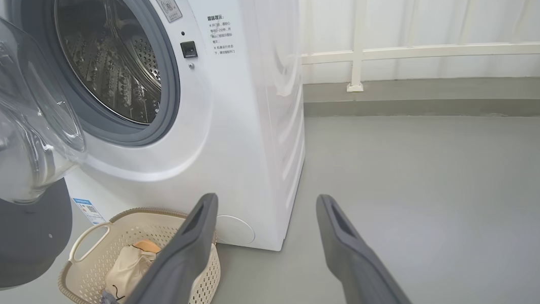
Query: Which object has the greater depth, the white railing at 443,49 or the cream garment at 130,268? Return JSON.
Result: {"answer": "white railing"}
Query: Estimate how far the cream garment at 130,268 lies from the white railing at 443,49 in the physical scene. Answer in centimetres. Return JSON.
Result: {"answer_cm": 133.5}
Query: Which one is less deep in the scene, pixel 369,282 or pixel 491,211? Return JSON.
Result: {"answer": "pixel 369,282"}
Query: What's the range from the camera to pixel 272,95? Answer in centimetres. Return JSON.
Result: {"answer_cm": 45.8}
Query: How far into the scene is pixel 252,136, counting from the camera? Answer in centimetres. Return JSON.
Result: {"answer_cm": 41.1}
